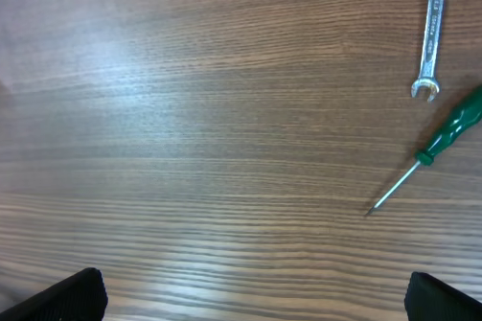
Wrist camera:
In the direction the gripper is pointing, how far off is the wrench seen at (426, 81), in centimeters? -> Roughly 18.3 centimeters.
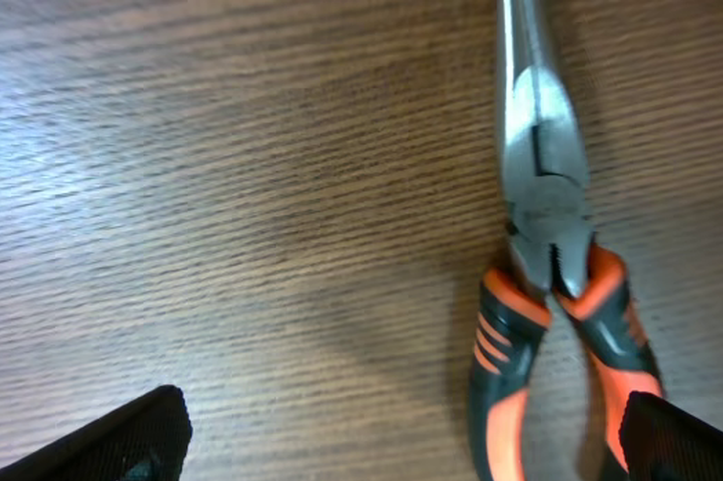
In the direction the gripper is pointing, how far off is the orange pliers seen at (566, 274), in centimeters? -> Roughly 2.4 centimeters.
